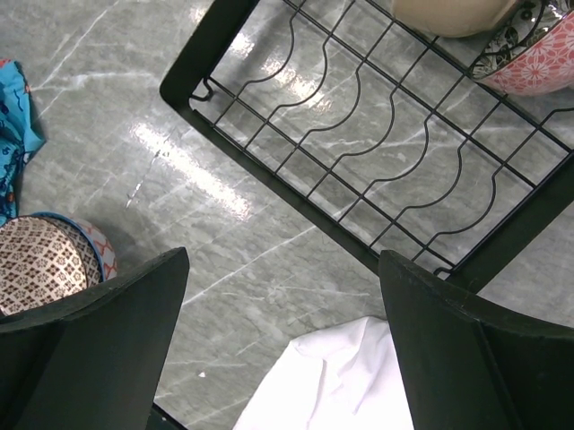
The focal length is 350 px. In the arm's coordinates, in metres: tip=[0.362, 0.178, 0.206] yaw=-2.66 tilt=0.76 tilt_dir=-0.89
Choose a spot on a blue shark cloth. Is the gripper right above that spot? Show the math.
Blue shark cloth: pixel (21, 142)
Going straight down, the gripper lands at: (329, 206)
Offset right in the image ~ -0.332 m
Offset up in the image ~ 0.065 m
Image right, in the arm's axes = (cos(yaw), sin(yaw)) = (cos(-2.66), sin(-2.66)) = (-0.886, -0.463)
Image up, in the arm's axes = (-sin(yaw), cos(yaw)) = (0.463, -0.886)
Move = offset right * image right + offset up * image up = -0.332 * (-0.886, -0.463) + 0.065 * (0.463, -0.886) = (0.324, 0.096) m
New position = tip + move = (0.362, 0.178) + (0.324, 0.096) = (0.686, 0.274) m
Distance to move = sqrt(0.324**2 + 0.096**2) = 0.338 m
Lined up (within 0.02 m)? 0.338 >= 0.02, so no
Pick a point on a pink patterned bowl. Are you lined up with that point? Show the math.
Pink patterned bowl: pixel (526, 60)
Going straight down, the gripper lands at: (329, 206)
Offset right in the image ~ 0.124 m
Offset up in the image ~ 0.099 m
Image right, in the arm's axes = (cos(yaw), sin(yaw)) = (cos(-2.66), sin(-2.66)) = (-0.886, -0.463)
Image up, in the arm's axes = (-sin(yaw), cos(yaw)) = (0.463, -0.886)
Move = offset right * image right + offset up * image up = 0.124 * (-0.886, -0.463) + 0.099 * (0.463, -0.886) = (-0.064, -0.145) m
New position = tip + move = (0.362, 0.178) + (-0.064, -0.145) = (0.298, 0.033) m
Distance to move = sqrt((-0.064)**2 + (-0.145)**2) = 0.158 m
Lined up (within 0.02 m)? 0.158 >= 0.02, so no
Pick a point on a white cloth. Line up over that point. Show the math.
White cloth: pixel (335, 380)
Going straight down, the gripper lands at: (329, 206)
Offset right in the image ~ 0.009 m
Offset up in the image ~ -0.175 m
Image right, in the arm's axes = (cos(yaw), sin(yaw)) = (cos(-2.66), sin(-2.66)) = (-0.886, -0.463)
Image up, in the arm's axes = (-sin(yaw), cos(yaw)) = (0.463, -0.886)
Move = offset right * image right + offset up * image up = 0.009 * (-0.886, -0.463) + (-0.175) * (0.463, -0.886) = (-0.089, 0.151) m
New position = tip + move = (0.362, 0.178) + (-0.089, 0.151) = (0.273, 0.329) m
Distance to move = sqrt((-0.089)**2 + 0.151**2) = 0.175 m
Lined up to begin with (within 0.02 m)? 0.175 >= 0.02, so no
